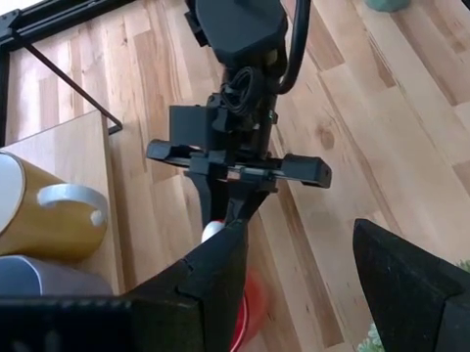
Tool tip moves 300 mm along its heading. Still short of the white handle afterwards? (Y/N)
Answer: N
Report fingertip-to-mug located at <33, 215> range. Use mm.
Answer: 264
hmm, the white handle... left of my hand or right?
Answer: left
